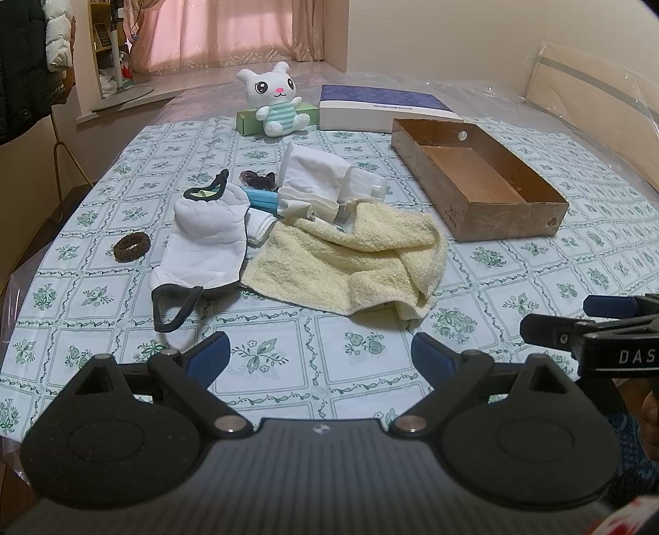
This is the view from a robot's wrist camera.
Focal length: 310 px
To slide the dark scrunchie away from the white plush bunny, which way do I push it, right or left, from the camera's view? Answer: left
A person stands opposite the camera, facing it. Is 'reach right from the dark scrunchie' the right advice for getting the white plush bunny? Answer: no
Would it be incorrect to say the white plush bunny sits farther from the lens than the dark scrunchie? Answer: no
